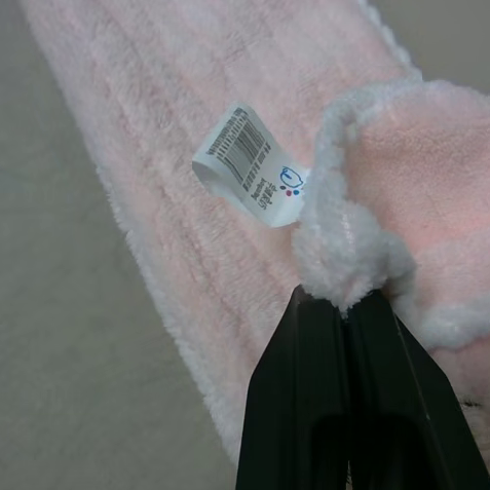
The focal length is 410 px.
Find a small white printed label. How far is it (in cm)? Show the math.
Position in the image: (255, 163)
Opposite edges: (211, 131), (297, 217)
Span in the image = √((297 − 211)² + (217 − 131)²) = 122 px
Physical span ≈ 2.7 cm
Distance from the camera = focal length × physical span / span in the image = 410 × 2.7 / 122 = 9.1 cm
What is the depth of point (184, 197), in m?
0.122
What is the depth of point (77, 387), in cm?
12.2
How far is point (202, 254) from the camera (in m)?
0.115
